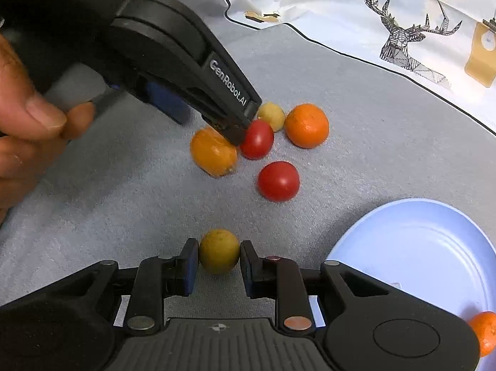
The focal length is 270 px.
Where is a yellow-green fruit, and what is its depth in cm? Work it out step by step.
Position in the image: (219, 251)
Endpoints: (219, 228), (219, 274)
Apparent span = 274 − 228 = 46 px
Real span ≈ 2.5 cm
Distance from the camera = focal length × real span ÷ apparent span = 270 × 2.5 ÷ 46 = 14.7 cm
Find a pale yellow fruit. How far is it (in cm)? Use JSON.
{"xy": [271, 115], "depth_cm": 22.9}
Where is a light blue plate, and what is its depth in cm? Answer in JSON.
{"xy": [418, 255], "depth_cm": 16.2}
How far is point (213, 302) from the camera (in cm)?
16.9
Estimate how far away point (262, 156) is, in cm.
22.3
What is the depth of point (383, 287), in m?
0.069
